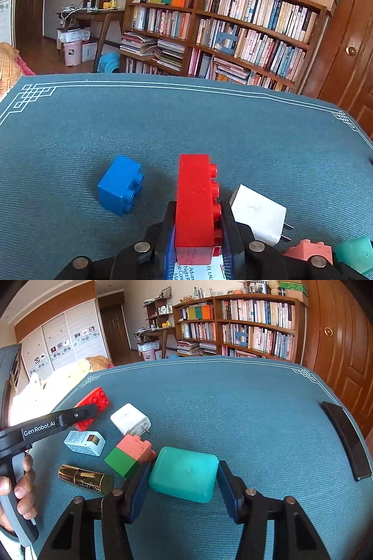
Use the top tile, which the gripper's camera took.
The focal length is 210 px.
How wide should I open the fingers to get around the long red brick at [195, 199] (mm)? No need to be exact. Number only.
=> 23
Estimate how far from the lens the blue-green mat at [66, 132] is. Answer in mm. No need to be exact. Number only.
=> 197
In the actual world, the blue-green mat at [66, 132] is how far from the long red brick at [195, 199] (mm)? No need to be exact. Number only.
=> 177
